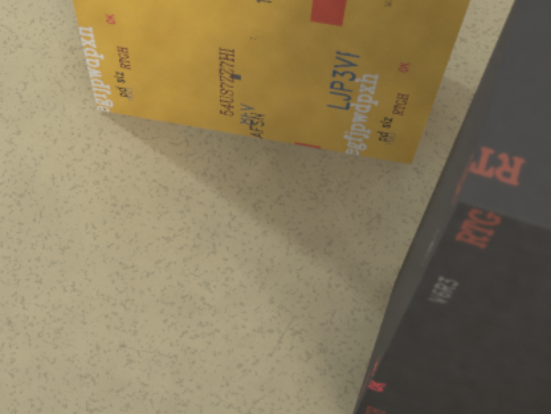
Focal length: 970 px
* **distance camera to the surface at column 539, row 59 (centimeters):** 24
* **camera range to the surface at column 90, row 70 (centimeters):** 46
* **nearer of the surface at column 375, row 27 and the surface at column 413, row 358:** surface at column 413, row 358
* **the surface at column 159, row 94 depth (from camera) (centimeters):** 47
* **the surface at column 102, row 299 depth estimate (centimeters):** 44
* **the surface at column 545, row 147 depth (from camera) (centimeters):** 23
